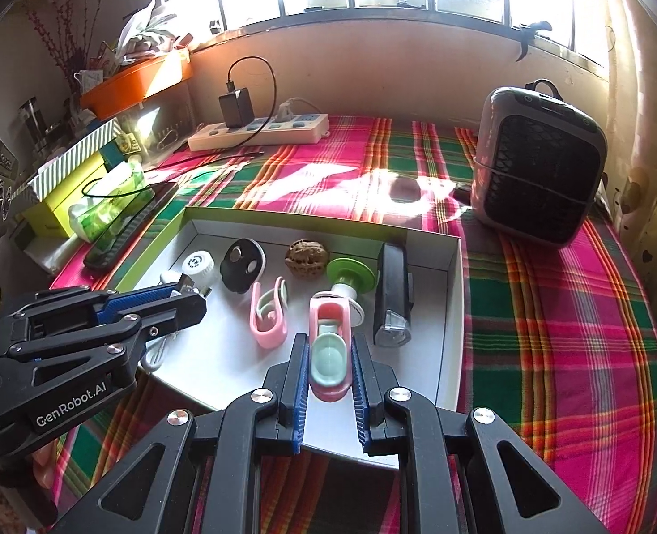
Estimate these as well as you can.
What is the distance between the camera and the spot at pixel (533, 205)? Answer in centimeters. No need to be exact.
roughly 18 centimeters
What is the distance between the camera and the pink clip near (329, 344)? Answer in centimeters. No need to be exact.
roughly 11 centimeters
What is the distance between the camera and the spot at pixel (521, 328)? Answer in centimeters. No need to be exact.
roughly 16 centimeters
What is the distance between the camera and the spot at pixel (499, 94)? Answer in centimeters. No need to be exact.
roughly 15 centimeters
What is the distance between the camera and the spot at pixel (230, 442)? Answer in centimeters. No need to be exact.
roughly 6 centimeters
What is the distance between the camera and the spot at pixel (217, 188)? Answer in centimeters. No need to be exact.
roughly 32 centimeters
